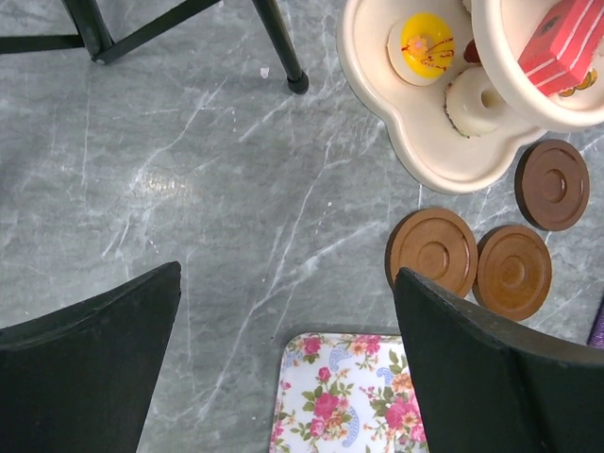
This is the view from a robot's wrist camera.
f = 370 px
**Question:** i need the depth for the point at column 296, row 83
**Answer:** about 0.329 m

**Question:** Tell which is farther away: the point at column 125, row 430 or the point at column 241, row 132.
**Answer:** the point at column 241, row 132

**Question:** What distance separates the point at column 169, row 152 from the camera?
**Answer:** about 0.312 m

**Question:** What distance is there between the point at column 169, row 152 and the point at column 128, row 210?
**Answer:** about 0.059 m

